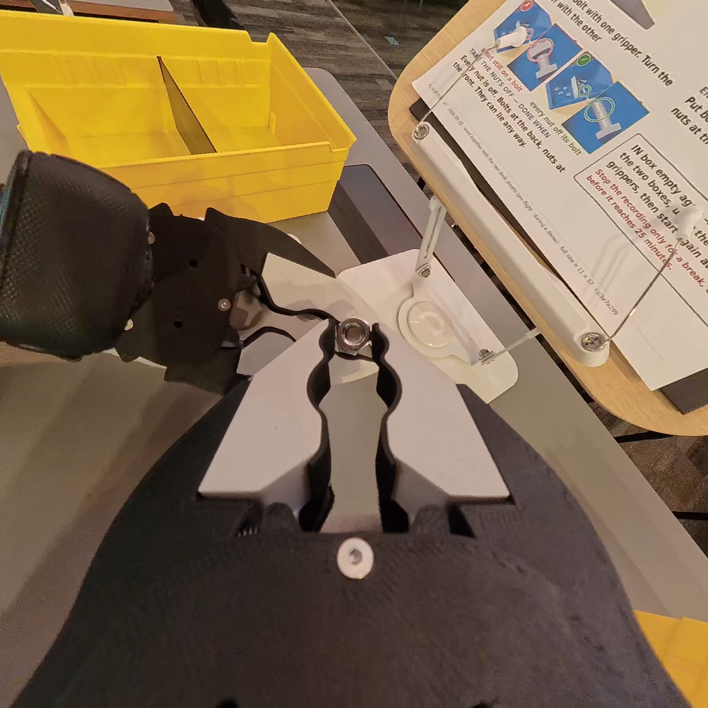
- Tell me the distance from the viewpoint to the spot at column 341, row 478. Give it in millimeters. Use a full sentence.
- In camera coordinates, the spot at column 341, row 478 has a depth of 274mm.
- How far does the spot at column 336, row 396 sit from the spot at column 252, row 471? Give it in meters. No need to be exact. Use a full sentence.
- The spot at column 252, row 471 and the spot at column 336, row 396 are 0.24m apart.
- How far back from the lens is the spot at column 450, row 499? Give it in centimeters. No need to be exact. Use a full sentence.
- The spot at column 450, row 499 appears at a camera distance of 6cm.
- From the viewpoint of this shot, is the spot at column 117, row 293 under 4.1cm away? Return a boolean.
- False
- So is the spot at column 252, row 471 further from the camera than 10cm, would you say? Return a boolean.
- False
